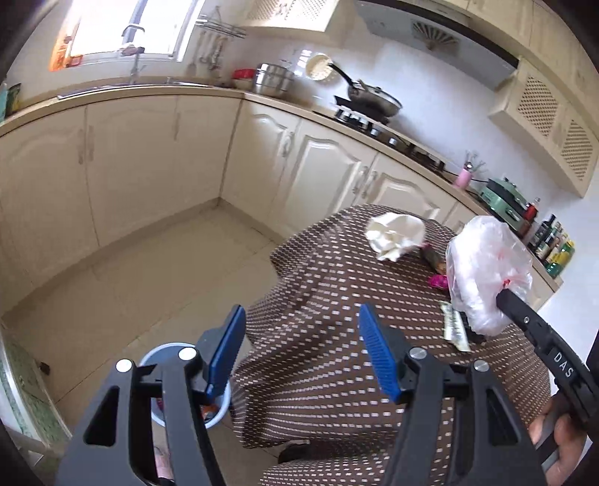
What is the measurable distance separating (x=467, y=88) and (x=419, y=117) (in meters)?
0.426

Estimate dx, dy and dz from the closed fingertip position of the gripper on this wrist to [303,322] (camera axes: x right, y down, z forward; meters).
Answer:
(0.002, 0.048, 0.125)

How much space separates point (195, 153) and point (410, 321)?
1210 mm

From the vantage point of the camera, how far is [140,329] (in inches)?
27.49

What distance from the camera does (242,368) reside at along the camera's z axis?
33.7 cm

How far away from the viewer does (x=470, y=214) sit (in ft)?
2.599

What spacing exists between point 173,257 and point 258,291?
471 mm

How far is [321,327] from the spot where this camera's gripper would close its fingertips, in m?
0.117

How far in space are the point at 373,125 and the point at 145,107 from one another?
1.074 m

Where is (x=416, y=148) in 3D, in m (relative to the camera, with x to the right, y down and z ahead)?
(0.614, -0.549, 1.048)

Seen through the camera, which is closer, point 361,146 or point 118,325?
point 118,325

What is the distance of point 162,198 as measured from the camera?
1015mm

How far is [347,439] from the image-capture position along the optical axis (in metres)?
0.168

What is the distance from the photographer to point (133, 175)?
77.5 centimetres

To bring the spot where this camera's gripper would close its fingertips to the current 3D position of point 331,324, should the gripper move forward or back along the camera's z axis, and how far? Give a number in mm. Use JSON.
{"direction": "forward", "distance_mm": 96}

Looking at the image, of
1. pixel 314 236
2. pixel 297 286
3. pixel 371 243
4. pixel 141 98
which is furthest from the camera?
pixel 141 98

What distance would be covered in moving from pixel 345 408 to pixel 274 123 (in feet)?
3.924

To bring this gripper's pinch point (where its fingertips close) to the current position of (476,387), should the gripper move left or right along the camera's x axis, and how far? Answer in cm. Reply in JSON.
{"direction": "right", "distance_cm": 5.8}

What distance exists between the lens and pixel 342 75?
0.875 metres

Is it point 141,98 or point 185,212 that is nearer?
point 141,98

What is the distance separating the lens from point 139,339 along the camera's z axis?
2.197ft

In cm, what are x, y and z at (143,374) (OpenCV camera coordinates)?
(-5.7, 4.5, 6.0)

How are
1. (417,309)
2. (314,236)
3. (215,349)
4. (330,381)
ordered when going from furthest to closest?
1. (314,236)
2. (417,309)
3. (330,381)
4. (215,349)

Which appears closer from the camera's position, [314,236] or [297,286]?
[297,286]

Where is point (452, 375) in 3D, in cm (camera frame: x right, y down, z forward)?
(5.4, 4.5, 6.1)

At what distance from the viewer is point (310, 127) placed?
38.63 inches

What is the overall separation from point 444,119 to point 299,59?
1.104 metres
